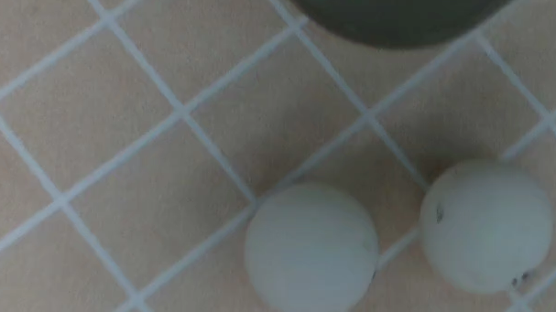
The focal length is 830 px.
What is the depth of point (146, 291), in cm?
26.1
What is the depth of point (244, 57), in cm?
27.9
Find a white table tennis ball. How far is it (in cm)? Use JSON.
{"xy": [485, 218], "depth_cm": 23.6}
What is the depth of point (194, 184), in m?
0.27
